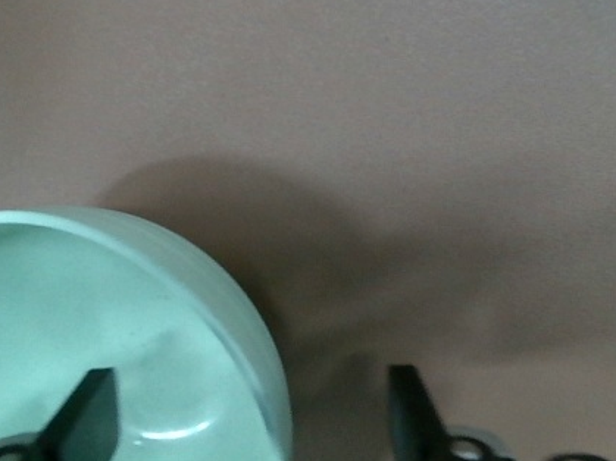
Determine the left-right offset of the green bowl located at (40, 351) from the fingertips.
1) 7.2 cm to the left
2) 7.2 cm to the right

1)

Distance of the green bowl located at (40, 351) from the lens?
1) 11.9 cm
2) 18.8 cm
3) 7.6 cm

2)

